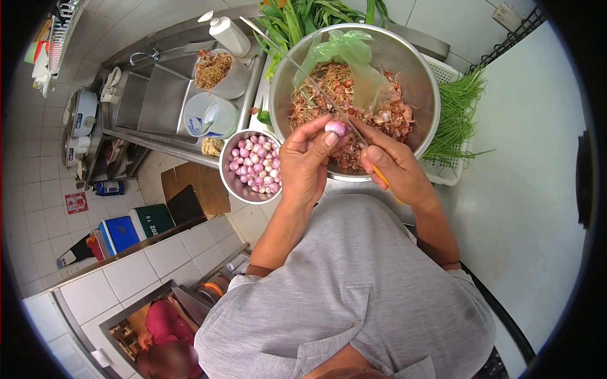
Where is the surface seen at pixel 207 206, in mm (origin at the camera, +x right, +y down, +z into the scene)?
(-800, 247, 1643)

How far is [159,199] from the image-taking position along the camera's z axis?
5.884ft

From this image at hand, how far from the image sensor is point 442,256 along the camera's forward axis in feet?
0.849

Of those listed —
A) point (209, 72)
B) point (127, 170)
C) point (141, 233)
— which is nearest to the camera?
point (209, 72)

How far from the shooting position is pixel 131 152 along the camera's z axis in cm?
158.0

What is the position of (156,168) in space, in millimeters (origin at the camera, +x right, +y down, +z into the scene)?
(-1586, -127, 1803)

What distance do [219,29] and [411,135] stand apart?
0.645 metres

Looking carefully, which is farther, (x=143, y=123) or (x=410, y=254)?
(x=143, y=123)

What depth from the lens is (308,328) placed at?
16.8 centimetres

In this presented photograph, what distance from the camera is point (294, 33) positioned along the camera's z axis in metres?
0.362

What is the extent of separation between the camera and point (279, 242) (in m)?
0.351

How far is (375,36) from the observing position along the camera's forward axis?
0.322 meters

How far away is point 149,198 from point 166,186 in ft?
1.342

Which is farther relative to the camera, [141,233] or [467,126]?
[141,233]

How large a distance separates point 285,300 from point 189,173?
1.797m

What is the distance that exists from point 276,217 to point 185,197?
1.770m

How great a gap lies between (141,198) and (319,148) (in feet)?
8.203

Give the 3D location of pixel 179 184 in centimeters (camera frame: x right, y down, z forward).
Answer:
(-118.0, 4.4, 172.7)

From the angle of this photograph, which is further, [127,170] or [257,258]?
[127,170]

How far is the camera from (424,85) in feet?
0.973

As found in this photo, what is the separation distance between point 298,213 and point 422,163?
43.5 cm

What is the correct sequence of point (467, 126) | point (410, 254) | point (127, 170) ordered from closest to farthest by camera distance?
1. point (410, 254)
2. point (467, 126)
3. point (127, 170)

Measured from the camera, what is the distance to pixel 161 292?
28.80 inches
